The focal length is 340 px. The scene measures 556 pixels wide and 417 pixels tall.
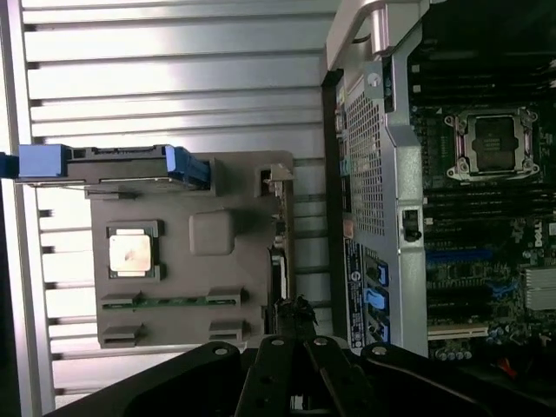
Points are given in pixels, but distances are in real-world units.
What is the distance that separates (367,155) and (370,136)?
0.016 metres

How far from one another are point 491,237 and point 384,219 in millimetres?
205

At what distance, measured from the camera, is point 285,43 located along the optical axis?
369 millimetres

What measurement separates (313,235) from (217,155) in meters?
0.136

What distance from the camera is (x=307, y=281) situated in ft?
1.247

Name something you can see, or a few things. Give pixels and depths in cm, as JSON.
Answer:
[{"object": "slim green memory stick", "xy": [169, 302], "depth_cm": 35.3}, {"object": "open grey computer case", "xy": [391, 174], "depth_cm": 21.5}, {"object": "square silver processor chip", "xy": [132, 252], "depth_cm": 35.3}, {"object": "grey moulded plastic tray", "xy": [235, 261], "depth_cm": 37.3}, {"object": "gpu", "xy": [280, 261], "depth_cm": 29.9}, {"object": "blue-white label", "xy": [354, 293], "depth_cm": 36.3}]

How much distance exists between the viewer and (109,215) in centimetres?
36.6

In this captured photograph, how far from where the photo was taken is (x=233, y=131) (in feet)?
1.220

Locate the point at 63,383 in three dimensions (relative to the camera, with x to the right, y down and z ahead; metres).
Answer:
(-0.240, 0.192, 0.380)

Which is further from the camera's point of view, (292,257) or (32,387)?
(32,387)

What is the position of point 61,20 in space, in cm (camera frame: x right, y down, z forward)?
(-23.3, -20.7, 36.4)

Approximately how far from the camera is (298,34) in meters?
0.369

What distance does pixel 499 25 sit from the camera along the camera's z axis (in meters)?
0.293

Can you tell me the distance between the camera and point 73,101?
369mm

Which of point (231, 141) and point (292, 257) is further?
point (231, 141)

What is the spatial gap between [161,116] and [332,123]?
0.604 feet

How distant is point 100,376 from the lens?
38.0 cm

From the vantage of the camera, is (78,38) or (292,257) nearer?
(292,257)
